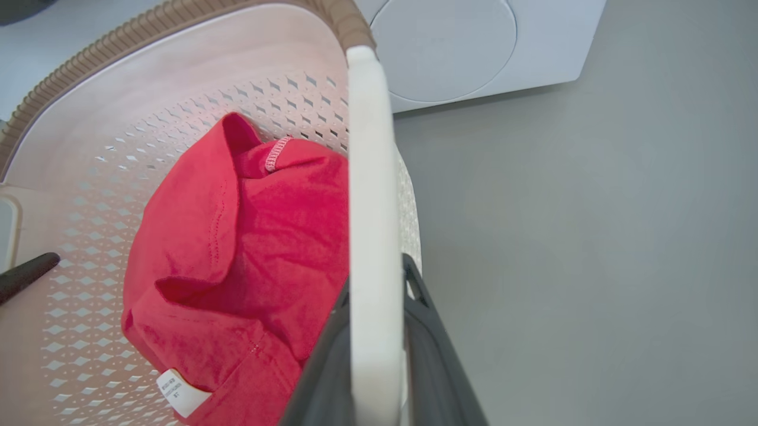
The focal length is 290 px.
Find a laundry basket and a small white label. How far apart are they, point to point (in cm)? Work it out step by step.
Laundry basket: at (206, 58), depth: about 14.7 cm
Small white label: at (185, 397), depth: about 16.1 cm
Gap in the image plane: about 18.6 cm
Depth gap = 16.1 - 14.7 = 1.4 cm
Straight-line distance = sqrt(gap in the image plane^2 + depth gap^2) = sqrt(18.6^2 + 1.4^2) = 18.7 cm
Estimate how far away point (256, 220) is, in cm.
17.7
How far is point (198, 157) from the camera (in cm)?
18.4
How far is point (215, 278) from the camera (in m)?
0.167
